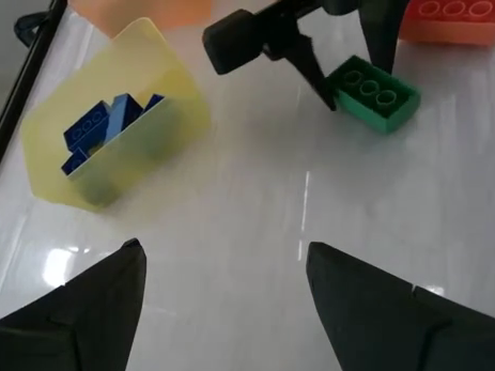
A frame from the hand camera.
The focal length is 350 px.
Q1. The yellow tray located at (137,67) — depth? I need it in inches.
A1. ~15.4 inches

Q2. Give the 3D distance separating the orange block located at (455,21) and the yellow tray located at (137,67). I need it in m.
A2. ~0.293 metres

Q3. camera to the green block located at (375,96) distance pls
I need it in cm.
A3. ~25.4 centimetres

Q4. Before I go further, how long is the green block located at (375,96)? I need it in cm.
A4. ~6.7 centimetres

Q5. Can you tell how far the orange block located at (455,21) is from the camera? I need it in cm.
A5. ~24.3 centimetres

